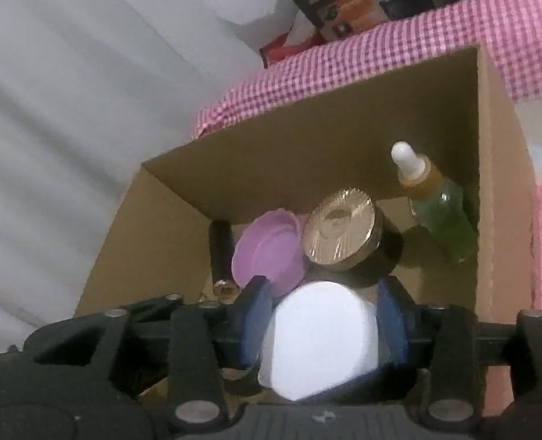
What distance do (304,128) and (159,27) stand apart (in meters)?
1.325

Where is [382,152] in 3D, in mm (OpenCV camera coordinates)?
(72, -43, 272)

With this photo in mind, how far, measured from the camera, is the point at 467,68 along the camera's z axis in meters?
0.193

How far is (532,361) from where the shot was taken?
6.5 centimetres

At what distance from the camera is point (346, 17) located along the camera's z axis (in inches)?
41.36

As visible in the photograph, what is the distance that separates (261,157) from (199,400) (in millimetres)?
265

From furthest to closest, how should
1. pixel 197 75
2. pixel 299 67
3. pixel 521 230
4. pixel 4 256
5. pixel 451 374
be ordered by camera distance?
pixel 197 75, pixel 4 256, pixel 299 67, pixel 521 230, pixel 451 374

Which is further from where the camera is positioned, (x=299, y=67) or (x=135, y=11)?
(x=135, y=11)

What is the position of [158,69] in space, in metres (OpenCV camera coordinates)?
(-0.380, -0.486, 1.344)

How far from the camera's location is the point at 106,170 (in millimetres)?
1290

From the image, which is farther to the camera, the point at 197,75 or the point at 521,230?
the point at 197,75

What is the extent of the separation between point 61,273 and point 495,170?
1.251m

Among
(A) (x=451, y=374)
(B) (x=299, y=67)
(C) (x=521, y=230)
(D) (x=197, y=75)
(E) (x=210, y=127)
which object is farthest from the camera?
(D) (x=197, y=75)

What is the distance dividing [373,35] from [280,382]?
1.194ft

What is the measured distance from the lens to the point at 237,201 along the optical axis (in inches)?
15.06

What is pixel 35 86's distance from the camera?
1.094 metres

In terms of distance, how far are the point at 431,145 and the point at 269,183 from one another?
137mm

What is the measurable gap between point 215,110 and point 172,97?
0.913 metres

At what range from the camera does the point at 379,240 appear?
26.5 cm

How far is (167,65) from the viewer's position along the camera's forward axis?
4.568ft

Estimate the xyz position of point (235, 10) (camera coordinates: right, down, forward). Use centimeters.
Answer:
(-13.6, -70.9, 136.6)

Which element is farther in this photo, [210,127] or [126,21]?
[126,21]

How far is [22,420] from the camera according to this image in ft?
0.172
